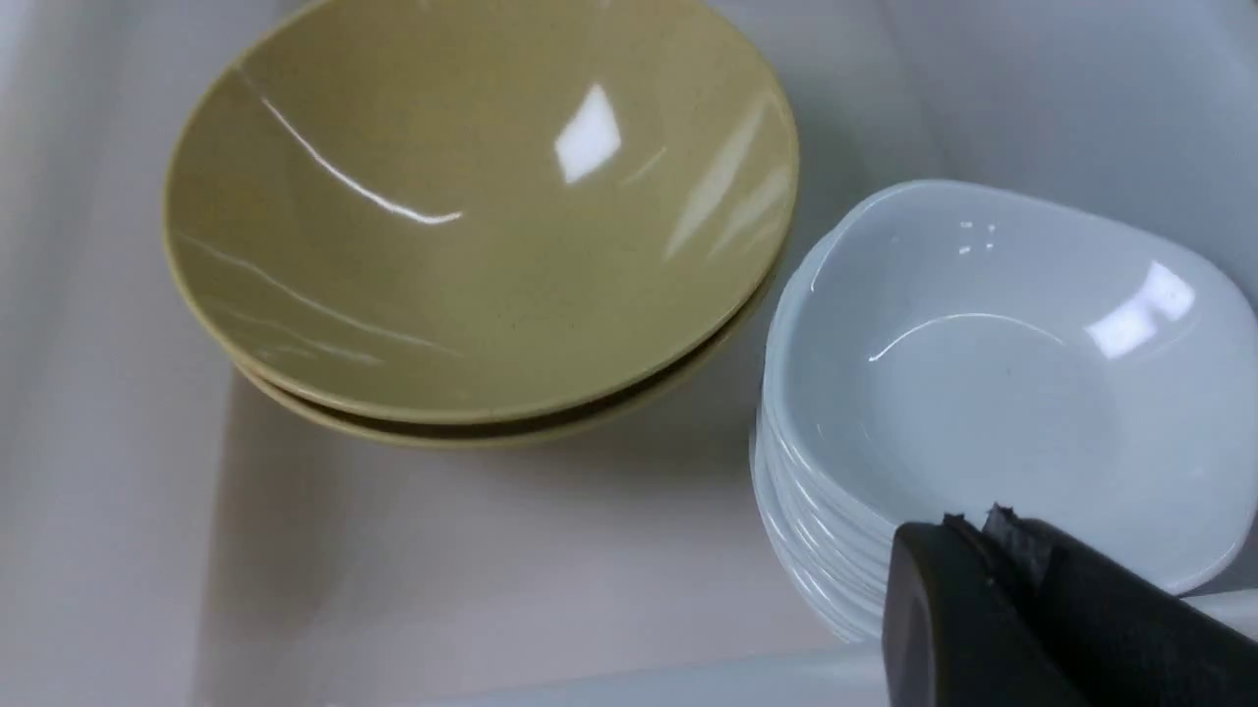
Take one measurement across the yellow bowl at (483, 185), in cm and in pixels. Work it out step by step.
Real size ≈ 21.6 cm
Edge pixels: (166, 212), (791, 212)
Size in pixels = 791 - 166 = 625 px
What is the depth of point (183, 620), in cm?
32.7
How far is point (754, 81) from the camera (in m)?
0.341
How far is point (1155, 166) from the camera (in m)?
0.290
